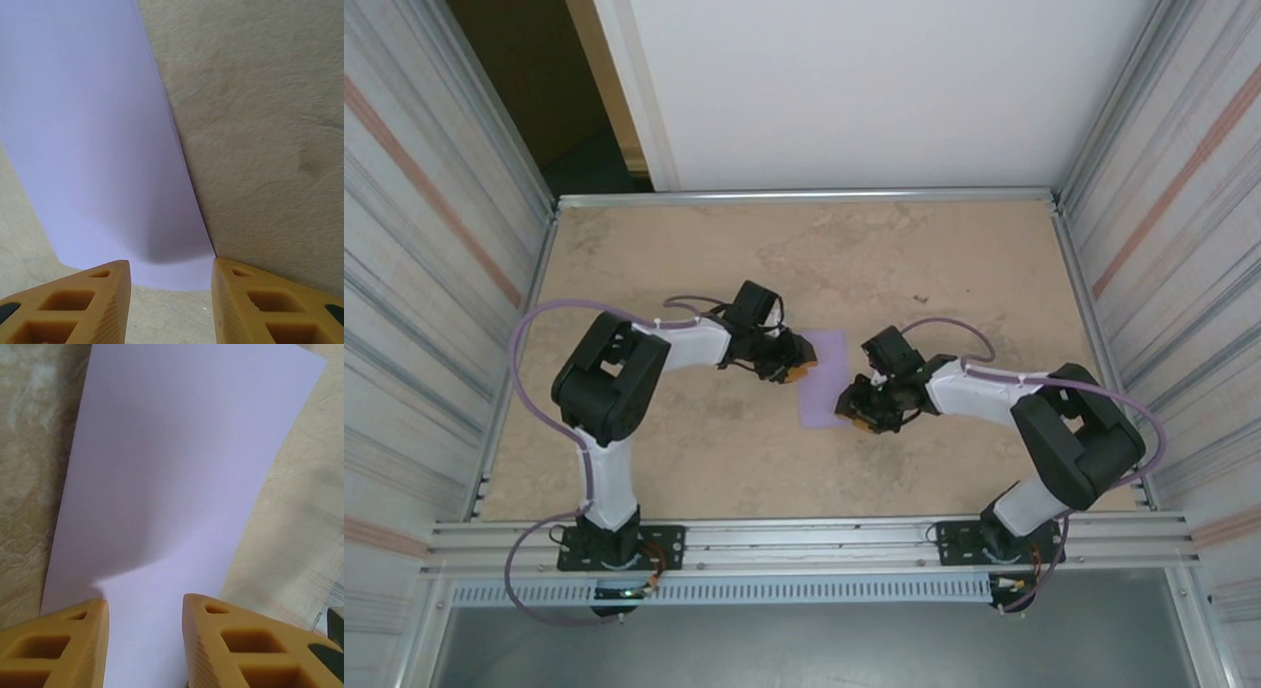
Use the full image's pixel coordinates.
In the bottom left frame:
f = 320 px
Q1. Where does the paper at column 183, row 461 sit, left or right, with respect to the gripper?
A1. right

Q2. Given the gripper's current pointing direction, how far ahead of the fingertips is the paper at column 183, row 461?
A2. about 1.4 cm

